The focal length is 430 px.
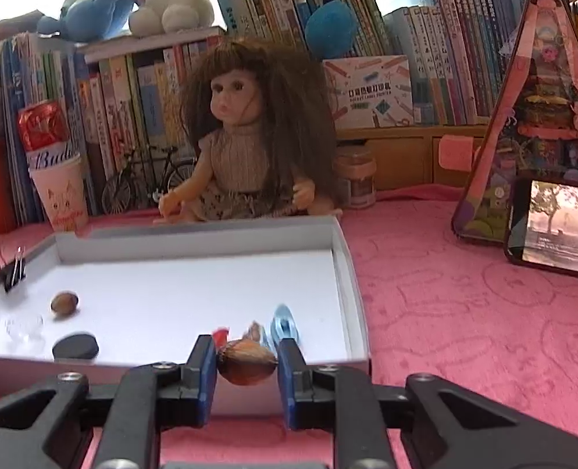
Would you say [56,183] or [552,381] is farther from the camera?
[56,183]

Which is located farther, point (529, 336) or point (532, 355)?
point (529, 336)

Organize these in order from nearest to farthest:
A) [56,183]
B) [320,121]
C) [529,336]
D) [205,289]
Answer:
1. [529,336]
2. [205,289]
3. [320,121]
4. [56,183]

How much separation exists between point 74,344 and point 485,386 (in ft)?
0.88

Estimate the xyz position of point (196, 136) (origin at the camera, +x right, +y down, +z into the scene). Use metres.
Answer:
(-0.117, -0.126, 0.538)

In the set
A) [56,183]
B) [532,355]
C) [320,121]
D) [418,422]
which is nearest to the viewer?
[418,422]

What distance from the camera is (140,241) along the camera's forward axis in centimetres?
42.7

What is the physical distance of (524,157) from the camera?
0.38 meters

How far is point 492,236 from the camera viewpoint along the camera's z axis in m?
0.40

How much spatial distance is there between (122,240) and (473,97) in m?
0.51

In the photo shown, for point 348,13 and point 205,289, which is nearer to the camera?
point 205,289

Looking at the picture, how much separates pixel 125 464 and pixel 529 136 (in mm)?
424

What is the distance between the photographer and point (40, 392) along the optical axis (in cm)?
7.3

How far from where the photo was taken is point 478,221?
40.7 cm

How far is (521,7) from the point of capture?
0.53 m

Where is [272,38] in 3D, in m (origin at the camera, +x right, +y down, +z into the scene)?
(-0.020, -0.289, 0.594)

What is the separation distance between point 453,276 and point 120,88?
1.691 ft

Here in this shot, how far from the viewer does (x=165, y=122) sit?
0.61 meters

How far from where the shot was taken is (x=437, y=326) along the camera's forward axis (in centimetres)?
28.9

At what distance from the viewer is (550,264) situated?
0.34 meters

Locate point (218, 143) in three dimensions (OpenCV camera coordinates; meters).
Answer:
(-0.084, -0.110, 0.514)

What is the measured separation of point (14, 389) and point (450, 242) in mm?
402

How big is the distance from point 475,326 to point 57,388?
276 millimetres
